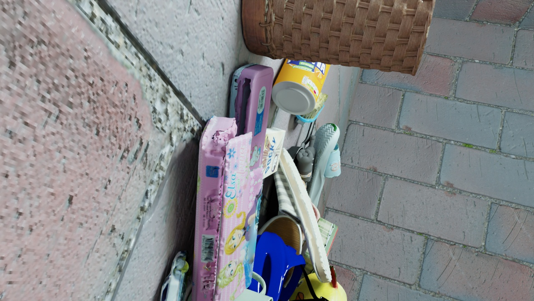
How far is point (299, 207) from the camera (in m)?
0.707
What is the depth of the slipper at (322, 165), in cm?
96.7
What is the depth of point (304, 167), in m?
0.860
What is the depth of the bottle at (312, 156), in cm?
91.6
